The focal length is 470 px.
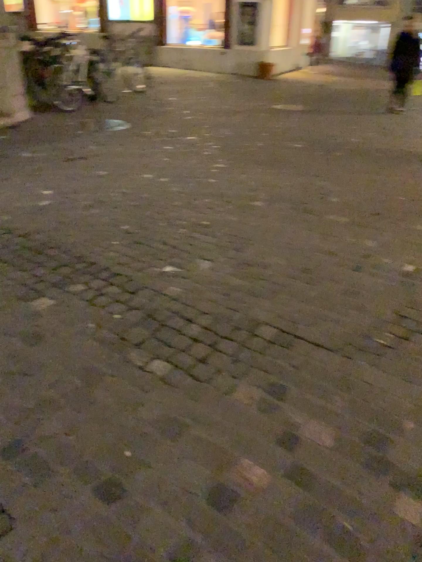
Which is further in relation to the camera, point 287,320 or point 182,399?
point 287,320

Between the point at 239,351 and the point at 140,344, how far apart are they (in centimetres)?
43

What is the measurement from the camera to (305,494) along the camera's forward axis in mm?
1404

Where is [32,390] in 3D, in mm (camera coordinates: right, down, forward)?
(-662, 434, 1743)

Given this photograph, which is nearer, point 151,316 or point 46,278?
point 151,316

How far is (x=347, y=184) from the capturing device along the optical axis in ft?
14.0

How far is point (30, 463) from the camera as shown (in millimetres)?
1468

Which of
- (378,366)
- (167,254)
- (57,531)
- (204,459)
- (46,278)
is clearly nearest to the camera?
(57,531)

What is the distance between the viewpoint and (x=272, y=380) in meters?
1.86

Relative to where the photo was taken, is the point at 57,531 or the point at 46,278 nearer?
the point at 57,531

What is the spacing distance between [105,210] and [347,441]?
2.45m

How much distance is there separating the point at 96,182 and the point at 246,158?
64.3 inches

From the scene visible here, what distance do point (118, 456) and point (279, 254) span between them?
5.61 ft

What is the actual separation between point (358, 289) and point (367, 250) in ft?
1.84

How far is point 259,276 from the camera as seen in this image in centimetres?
261

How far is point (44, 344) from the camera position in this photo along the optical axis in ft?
6.52

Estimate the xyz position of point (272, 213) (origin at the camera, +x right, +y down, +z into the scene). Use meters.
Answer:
(0.47, -0.47, 3.52)

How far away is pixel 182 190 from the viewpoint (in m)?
3.88

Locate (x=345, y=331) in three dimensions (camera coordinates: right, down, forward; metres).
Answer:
(0.63, 0.27, 2.19)

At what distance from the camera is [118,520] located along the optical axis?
1.30 meters

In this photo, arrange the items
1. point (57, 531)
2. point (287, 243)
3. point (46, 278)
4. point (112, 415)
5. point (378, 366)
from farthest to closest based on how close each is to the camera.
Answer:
point (287, 243), point (46, 278), point (378, 366), point (112, 415), point (57, 531)

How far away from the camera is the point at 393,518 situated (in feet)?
4.42

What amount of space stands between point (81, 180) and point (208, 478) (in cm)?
325
